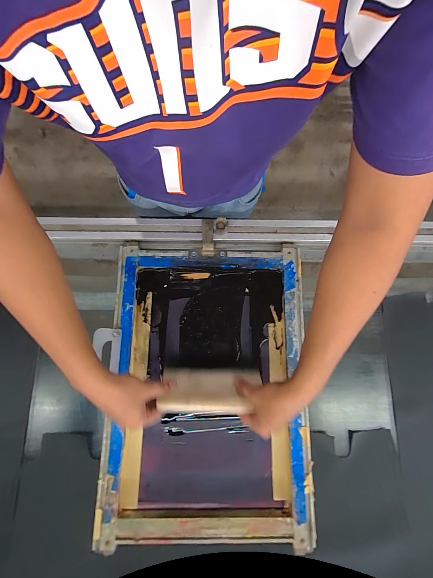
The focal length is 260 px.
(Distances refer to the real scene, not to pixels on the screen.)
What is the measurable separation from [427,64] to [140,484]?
0.667 meters

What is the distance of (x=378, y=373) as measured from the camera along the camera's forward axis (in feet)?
1.785

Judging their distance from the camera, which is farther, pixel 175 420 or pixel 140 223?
pixel 140 223

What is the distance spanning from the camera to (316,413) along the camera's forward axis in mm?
528

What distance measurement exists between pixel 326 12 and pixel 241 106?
86 millimetres

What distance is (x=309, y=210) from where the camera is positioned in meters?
1.406

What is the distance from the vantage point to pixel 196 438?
0.513 m

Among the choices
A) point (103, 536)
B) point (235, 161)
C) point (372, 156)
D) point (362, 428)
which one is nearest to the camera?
point (372, 156)

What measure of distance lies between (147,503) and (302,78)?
25.72 inches

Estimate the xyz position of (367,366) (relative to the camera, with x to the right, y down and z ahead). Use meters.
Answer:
(0.321, 0.163, 0.545)

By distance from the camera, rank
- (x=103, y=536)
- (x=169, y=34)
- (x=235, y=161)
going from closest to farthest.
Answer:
(x=169, y=34), (x=235, y=161), (x=103, y=536)

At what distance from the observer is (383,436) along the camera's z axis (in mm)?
517

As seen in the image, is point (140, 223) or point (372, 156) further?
point (140, 223)

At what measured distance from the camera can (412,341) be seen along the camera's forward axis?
1.863 feet

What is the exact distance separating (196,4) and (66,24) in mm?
88

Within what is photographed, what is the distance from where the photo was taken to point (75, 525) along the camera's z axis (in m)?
0.482

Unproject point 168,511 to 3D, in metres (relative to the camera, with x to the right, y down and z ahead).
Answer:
(-0.087, 0.402, 0.465)

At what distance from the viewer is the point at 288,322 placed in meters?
0.542

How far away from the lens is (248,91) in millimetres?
218

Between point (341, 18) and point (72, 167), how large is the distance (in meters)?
1.571

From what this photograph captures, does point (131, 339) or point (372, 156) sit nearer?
point (372, 156)

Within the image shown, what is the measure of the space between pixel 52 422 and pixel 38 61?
594 mm

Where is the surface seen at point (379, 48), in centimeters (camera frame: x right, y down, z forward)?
(10.8, -15.9, 17.1)
